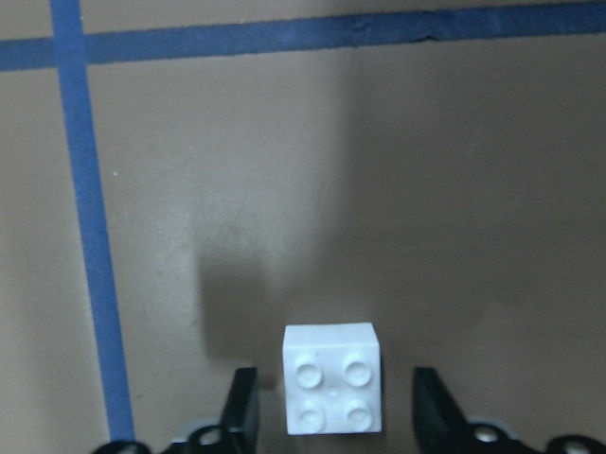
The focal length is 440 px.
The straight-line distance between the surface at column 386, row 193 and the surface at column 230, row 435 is 0.091 m.
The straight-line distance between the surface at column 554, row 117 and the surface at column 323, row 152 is 0.079 m.
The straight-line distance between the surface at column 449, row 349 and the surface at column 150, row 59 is 0.148 m.
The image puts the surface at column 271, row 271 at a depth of 0.159 m.
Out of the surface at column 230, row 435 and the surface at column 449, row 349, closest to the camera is the surface at column 230, row 435.
